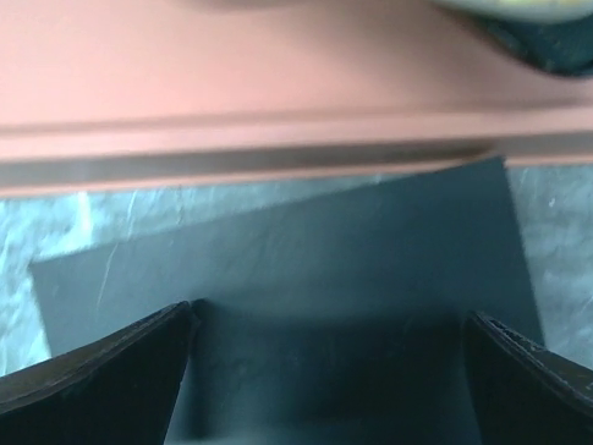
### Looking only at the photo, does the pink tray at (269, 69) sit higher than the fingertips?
yep

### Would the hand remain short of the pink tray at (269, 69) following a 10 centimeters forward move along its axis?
nope

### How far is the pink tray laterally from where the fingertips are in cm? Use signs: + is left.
+2.0

